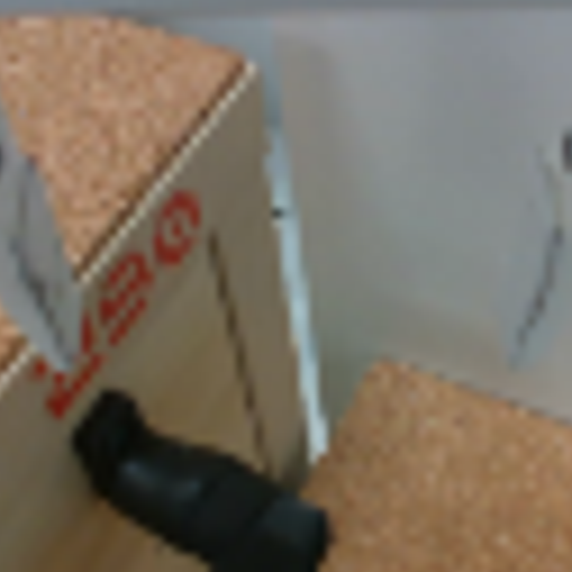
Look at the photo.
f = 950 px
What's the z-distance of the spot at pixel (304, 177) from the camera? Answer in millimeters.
Around 403 mm.
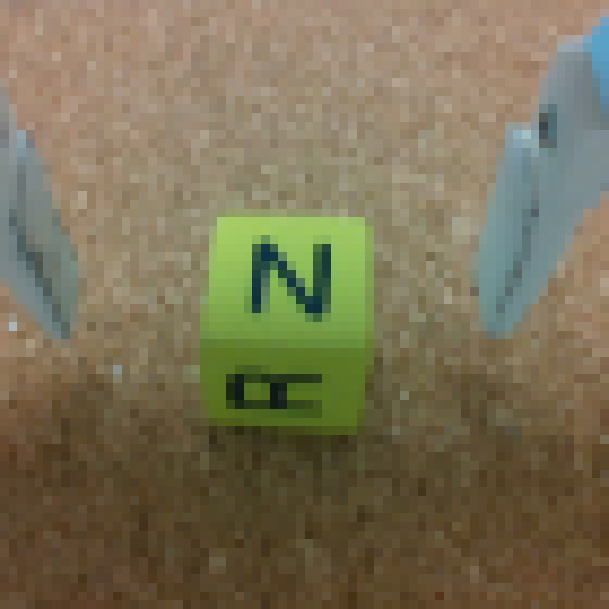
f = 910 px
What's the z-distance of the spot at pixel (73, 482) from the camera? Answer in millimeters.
Around 197 mm.
